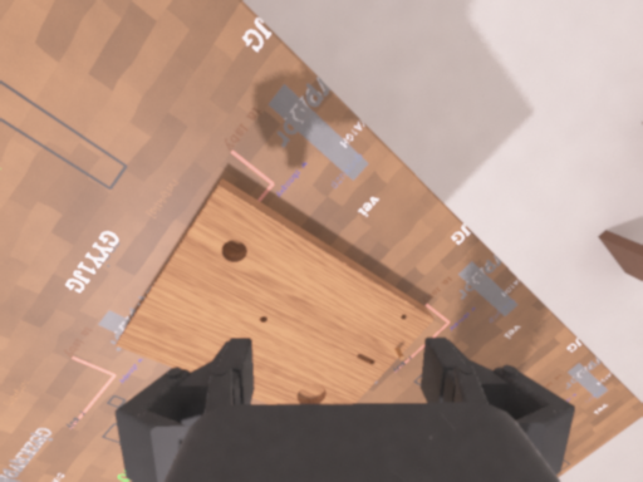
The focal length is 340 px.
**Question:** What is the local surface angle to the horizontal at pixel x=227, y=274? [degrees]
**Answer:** 0°

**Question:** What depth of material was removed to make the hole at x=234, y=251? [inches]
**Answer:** 0.6 in

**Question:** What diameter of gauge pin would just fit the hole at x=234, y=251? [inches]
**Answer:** 0.7 in

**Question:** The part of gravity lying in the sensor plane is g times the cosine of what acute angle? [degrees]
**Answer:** 64°

